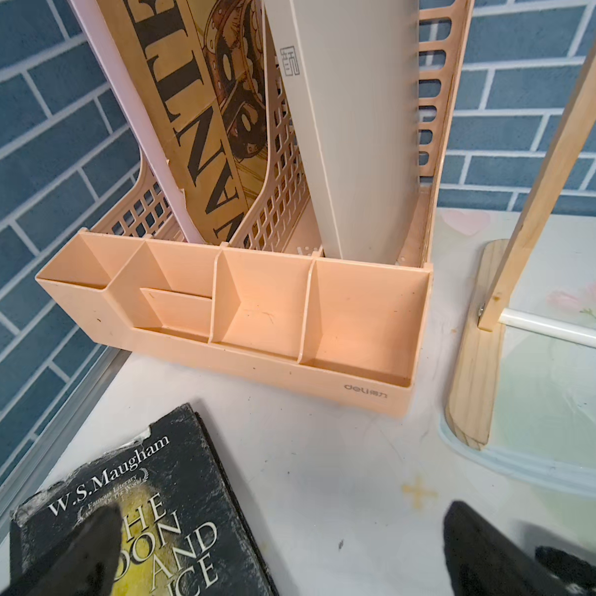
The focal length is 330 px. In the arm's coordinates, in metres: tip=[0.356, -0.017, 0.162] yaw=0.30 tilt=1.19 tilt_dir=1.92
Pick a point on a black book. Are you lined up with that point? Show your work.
Black book: at (187, 547)
Going straight down, the gripper lands at: (308, 577)
Offset right in the image ≈ -0.081 m
Offset up in the image ≈ 0.016 m
Image right, in the arm's axes = (cos(yaw), sin(yaw)) = (cos(0.30), sin(0.30)) = (0.955, 0.296)
Image up, in the arm's axes = (-sin(yaw), cos(yaw)) = (-0.296, 0.955)
Move = offset right × image right + offset up × image up = -0.081 × (0.955, 0.296) + 0.016 × (-0.296, 0.955) = (-0.082, -0.009) m
Goal = tip + move = (0.356, -0.017) + (-0.082, -0.009) = (0.274, -0.026) m
Distance to move = √((-0.082)² + (-0.009)²) = 0.082 m
Lined up (within 0.02 m)? 0.082 ≥ 0.02, so no
